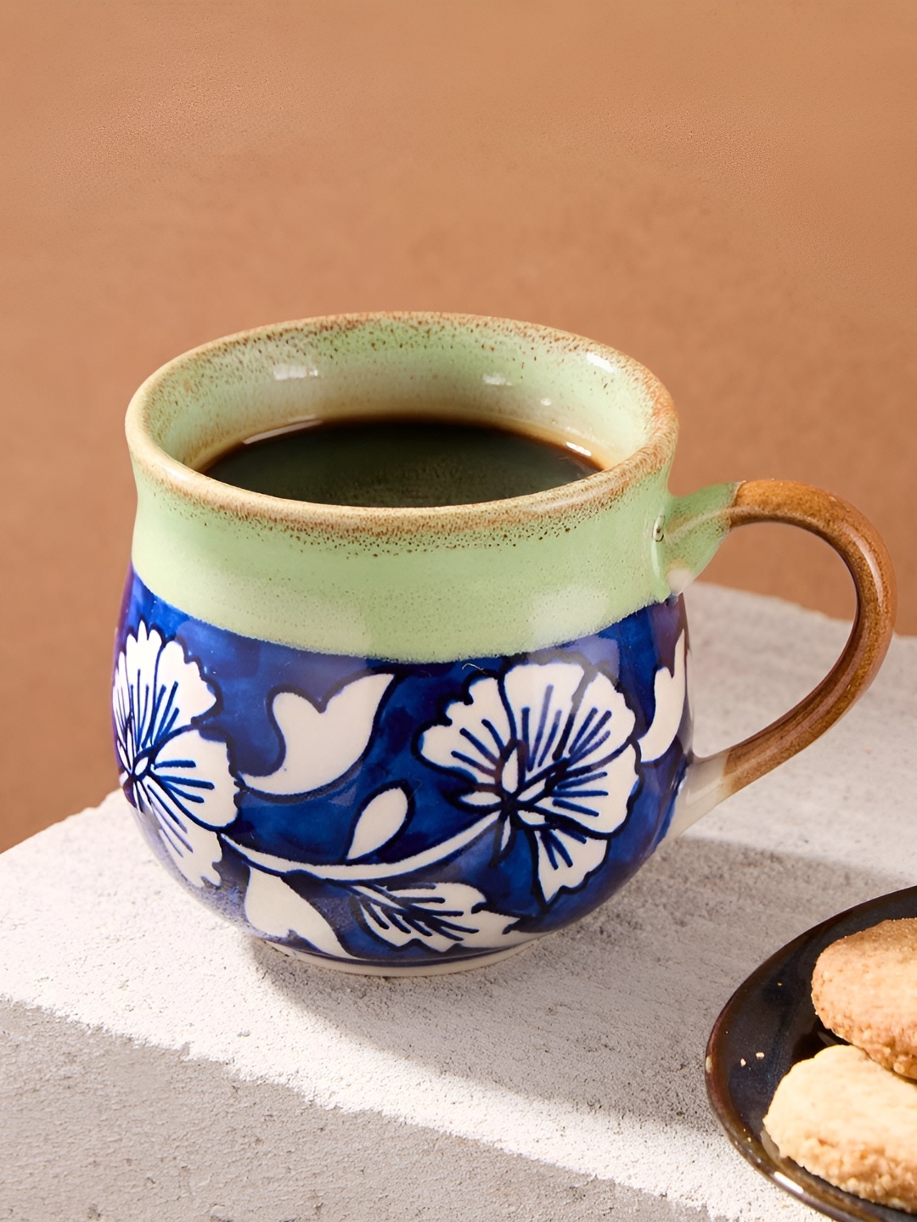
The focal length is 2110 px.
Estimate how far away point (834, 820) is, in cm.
39.3
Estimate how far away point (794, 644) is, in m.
0.46
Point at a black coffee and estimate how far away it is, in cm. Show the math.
Pixel: (399, 464)
Endpoints: (205, 468), (600, 468)
Apparent size = 600 - 205 = 395 px
True size: about 6.6 cm
Distance from the camera = focal length * true size / apparent size = 2110 * 6.6 / 395 = 35.3 cm
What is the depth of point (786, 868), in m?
0.38
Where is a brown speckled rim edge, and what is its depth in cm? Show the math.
Pixel: (403, 517)
Endpoints: (130, 449), (672, 439)
Apparent size = sqrt((672 - 130)^2 + (449 - 439)^2) = 542 px
True size: about 7.6 cm
Distance from the camera = focal length * true size / apparent size = 2110 * 7.6 / 542 = 29.6 cm
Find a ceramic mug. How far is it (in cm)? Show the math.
Pixel: (430, 650)
Endpoints: (113, 711), (883, 558)
Apparent size = sqrt((883 - 113)^2 + (711 - 558)^2) = 785 px
True size: about 11.4 cm
Distance from the camera = focal length * true size / apparent size = 2110 * 11.4 / 785 = 30.6 cm
